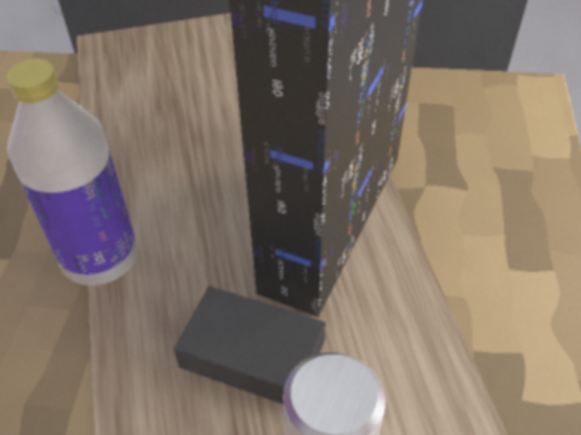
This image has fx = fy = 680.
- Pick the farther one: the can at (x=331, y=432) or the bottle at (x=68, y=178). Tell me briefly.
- The bottle, by depth.
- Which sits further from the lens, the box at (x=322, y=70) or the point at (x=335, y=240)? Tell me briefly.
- The point at (x=335, y=240) sits farther back.
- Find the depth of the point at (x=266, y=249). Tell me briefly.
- 498 mm.
